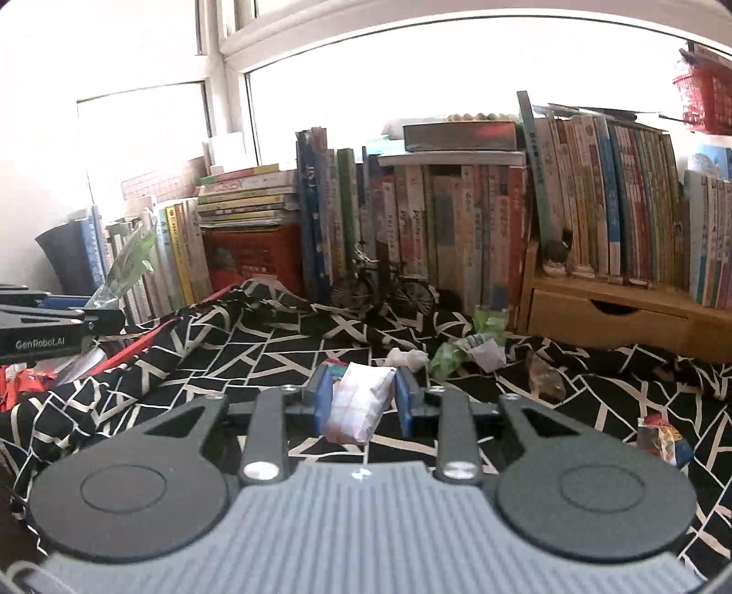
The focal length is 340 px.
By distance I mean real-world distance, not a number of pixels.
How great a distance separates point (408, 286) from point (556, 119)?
12.95 inches

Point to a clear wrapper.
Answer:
(544, 379)

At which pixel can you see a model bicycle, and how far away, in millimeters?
[389, 291], 531 millimeters

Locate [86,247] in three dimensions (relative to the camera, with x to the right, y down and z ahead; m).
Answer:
(-0.415, -0.066, 0.390)

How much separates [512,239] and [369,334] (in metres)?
0.233

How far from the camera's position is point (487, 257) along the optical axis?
0.462 m

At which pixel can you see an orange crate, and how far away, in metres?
(251, 256), 0.616 metres

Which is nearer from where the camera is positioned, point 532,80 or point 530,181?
point 530,181

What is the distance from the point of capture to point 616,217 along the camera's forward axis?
0.359 meters

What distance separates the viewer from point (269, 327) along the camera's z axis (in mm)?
534

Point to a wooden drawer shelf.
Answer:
(608, 315)

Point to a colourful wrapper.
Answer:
[663,442]

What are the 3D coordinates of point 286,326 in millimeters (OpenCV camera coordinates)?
(-117, 54, 523)

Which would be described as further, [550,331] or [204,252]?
[204,252]

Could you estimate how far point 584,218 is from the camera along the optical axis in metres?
0.387

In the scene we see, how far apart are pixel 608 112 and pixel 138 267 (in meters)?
0.560

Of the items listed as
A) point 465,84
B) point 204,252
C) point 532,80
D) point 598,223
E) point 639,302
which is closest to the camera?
point 639,302

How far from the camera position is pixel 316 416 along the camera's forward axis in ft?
0.300

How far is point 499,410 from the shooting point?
83 mm

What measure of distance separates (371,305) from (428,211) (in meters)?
0.166

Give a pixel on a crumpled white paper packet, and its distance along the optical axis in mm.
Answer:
[360,405], 121 mm

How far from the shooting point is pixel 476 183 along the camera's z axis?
427mm

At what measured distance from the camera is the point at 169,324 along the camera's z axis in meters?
0.466
